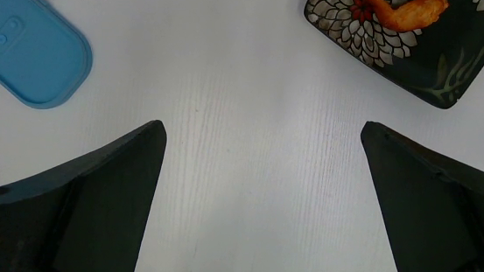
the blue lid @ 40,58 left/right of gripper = left
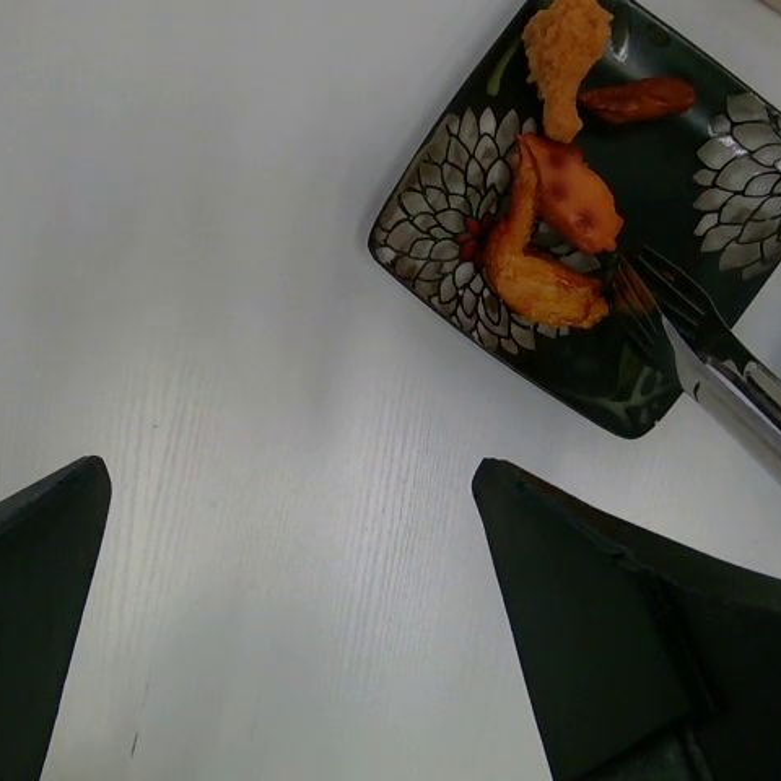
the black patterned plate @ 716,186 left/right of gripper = right
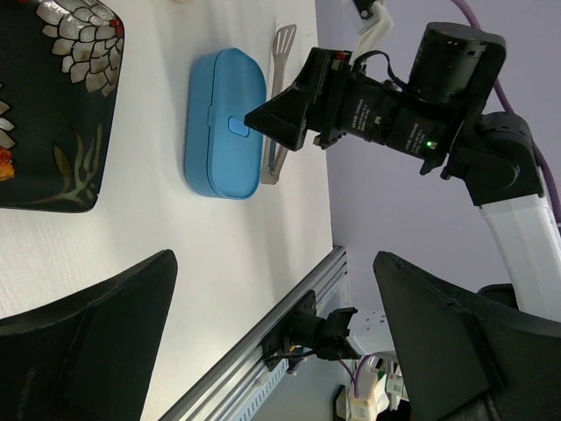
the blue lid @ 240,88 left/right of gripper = left
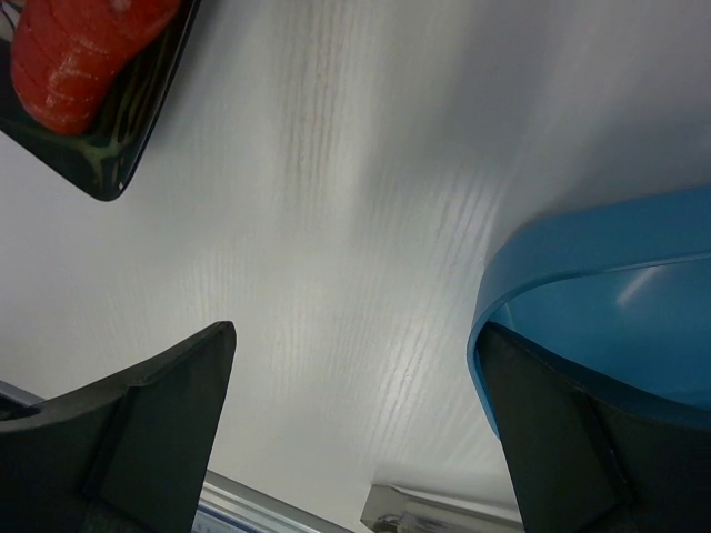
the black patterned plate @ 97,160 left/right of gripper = left
